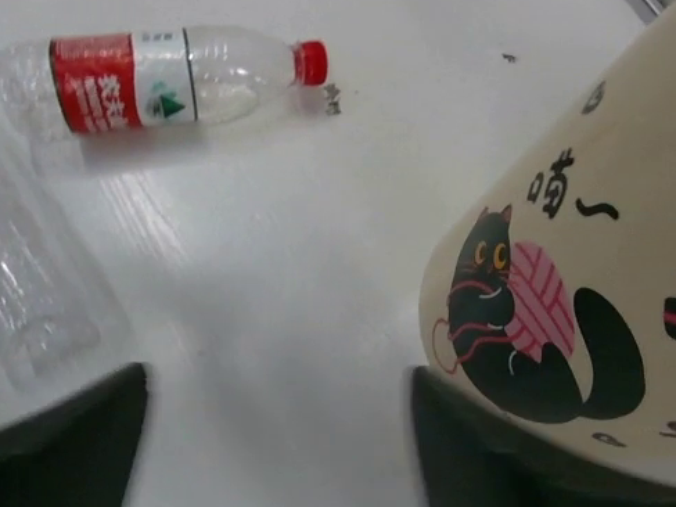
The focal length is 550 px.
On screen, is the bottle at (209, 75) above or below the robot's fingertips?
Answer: above
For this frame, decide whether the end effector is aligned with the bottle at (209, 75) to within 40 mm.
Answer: no
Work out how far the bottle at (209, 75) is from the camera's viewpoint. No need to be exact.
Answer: 377 mm
